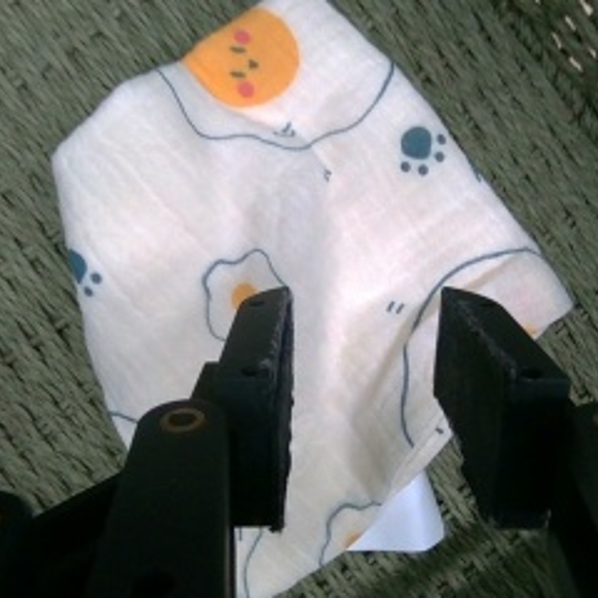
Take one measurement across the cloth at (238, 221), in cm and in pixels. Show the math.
Physical size ~ 14.4 cm
Endpoints: (132, 80), (423, 466)
Size in pixels = sqrt((423 - 132)**2 + (466 - 80)**2) = 483 px
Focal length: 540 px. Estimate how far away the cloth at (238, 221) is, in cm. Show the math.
Depth = focal length * physical size / size in pixels = 540 * 14.4 / 483 = 16.1 cm
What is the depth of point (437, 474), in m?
0.193
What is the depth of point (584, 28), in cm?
16.0
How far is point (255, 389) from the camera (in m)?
0.076
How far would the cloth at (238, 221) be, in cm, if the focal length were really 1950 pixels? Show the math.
Depth = focal length * physical size / size in pixels = 1950 * 14.4 / 483 = 58.1 cm
